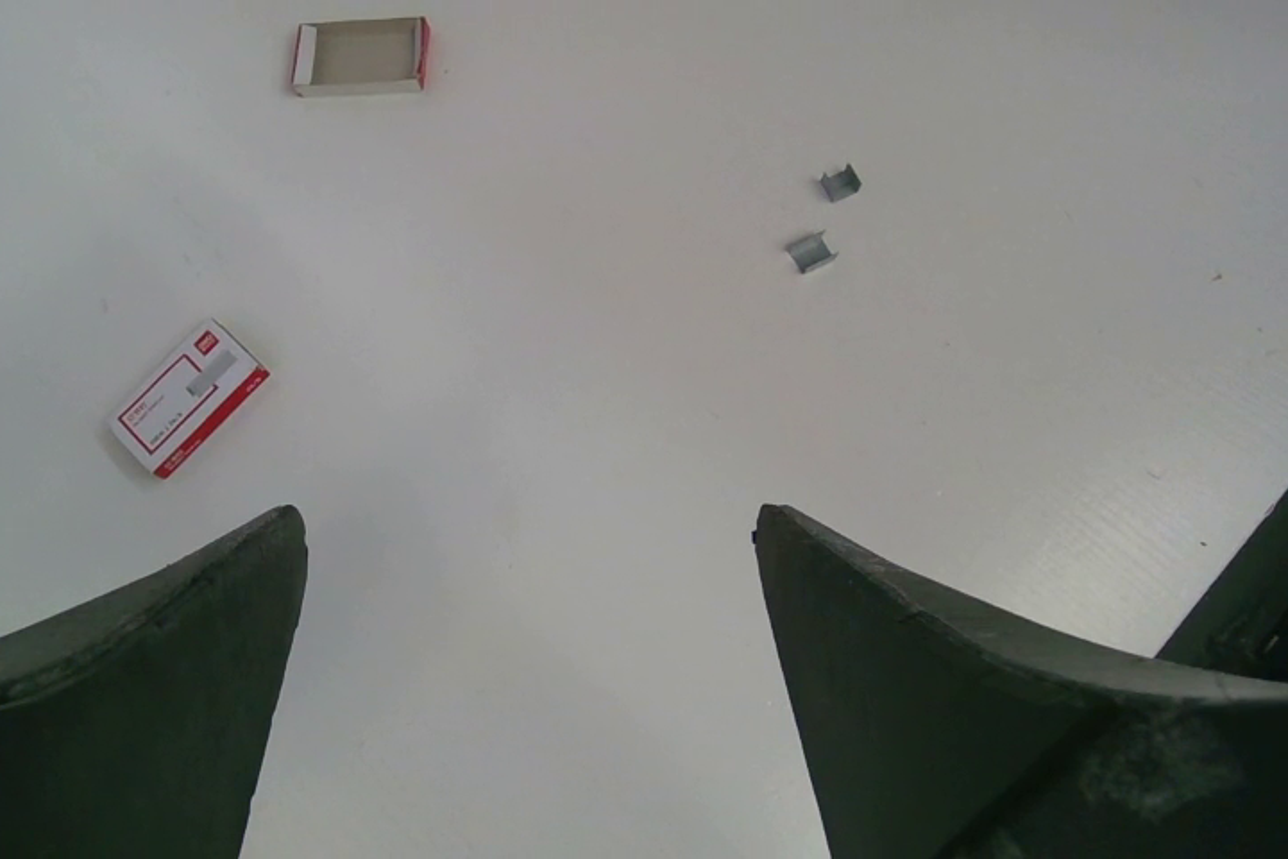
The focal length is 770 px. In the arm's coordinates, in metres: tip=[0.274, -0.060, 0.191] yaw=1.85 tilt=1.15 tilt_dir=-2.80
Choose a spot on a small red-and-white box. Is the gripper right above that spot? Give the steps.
Small red-and-white box: pixel (210, 374)
Spot straight below the gripper: (587, 587)
Error right in the image ≈ -0.171 m
Error up in the image ≈ 0.097 m
Image right, in the arm's axes = (cos(yaw), sin(yaw)) = (cos(1.85), sin(1.85)) = (-0.276, 0.961)
Image up, in the arm's axes = (-sin(yaw), cos(yaw)) = (-0.961, -0.276)
Move = error right * image right + error up * image up = -0.171 * (-0.276, 0.961) + 0.097 * (-0.961, -0.276) = (-0.046, -0.191) m
Goal = tip + move = (0.274, -0.060) + (-0.046, -0.191) = (0.228, -0.251) m
Distance to move = sqrt((-0.046)^2 + (-0.191)^2) = 0.196 m
Lined up (within 0.02 m)? 0.196 >= 0.02, so no
